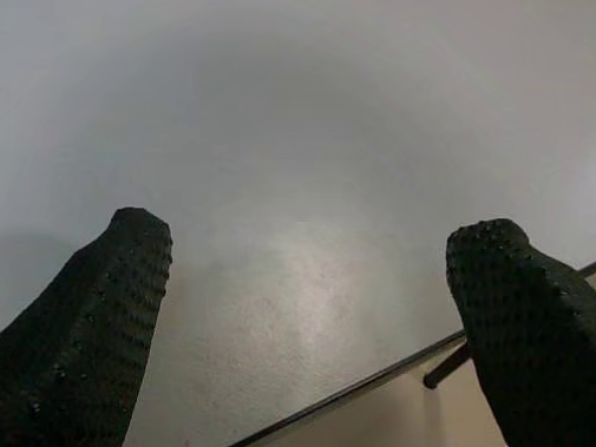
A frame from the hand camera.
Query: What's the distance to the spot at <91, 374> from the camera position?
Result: 62 millimetres.
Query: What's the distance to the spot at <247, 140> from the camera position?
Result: 172 millimetres.
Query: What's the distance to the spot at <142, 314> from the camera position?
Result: 81 millimetres.
